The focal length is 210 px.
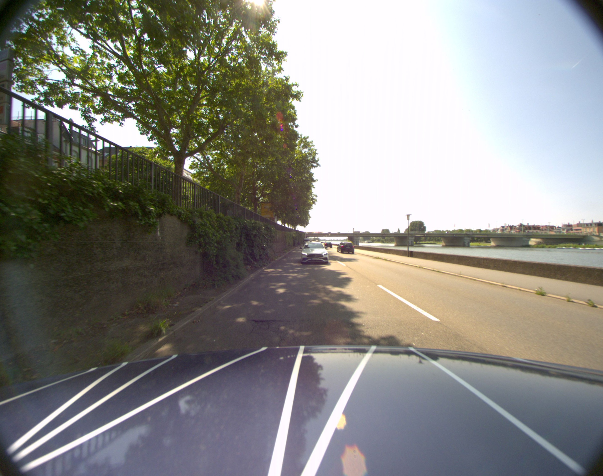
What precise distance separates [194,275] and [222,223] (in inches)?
95.9

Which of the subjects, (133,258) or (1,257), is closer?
(1,257)

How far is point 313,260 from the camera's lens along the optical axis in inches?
575

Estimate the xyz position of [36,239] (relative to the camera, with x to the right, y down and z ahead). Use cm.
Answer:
(-318, -1, 253)

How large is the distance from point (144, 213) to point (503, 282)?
12.3m

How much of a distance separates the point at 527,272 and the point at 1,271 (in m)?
14.8

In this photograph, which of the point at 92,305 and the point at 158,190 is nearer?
the point at 92,305

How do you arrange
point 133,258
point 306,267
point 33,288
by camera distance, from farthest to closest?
1. point 306,267
2. point 133,258
3. point 33,288

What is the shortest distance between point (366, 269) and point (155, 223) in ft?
35.3

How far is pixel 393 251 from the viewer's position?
23.2 meters

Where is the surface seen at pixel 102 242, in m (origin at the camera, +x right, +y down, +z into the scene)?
(-3.46, 0.04, 3.67)

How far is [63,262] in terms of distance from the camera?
3.05 meters

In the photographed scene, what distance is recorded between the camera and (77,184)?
2.77m

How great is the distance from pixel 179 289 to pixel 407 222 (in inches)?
751

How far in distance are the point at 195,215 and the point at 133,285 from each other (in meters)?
2.86

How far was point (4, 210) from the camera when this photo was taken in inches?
86.6

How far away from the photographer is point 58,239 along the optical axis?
3.01 metres

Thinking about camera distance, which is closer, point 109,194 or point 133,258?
point 109,194

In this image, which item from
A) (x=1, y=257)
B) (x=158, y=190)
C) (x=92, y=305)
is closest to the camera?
(x=1, y=257)

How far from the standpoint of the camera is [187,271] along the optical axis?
247 inches

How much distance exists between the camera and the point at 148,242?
15.6ft

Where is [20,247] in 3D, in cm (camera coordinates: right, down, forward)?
(-330, 8, 248)

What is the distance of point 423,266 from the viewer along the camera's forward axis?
572 inches
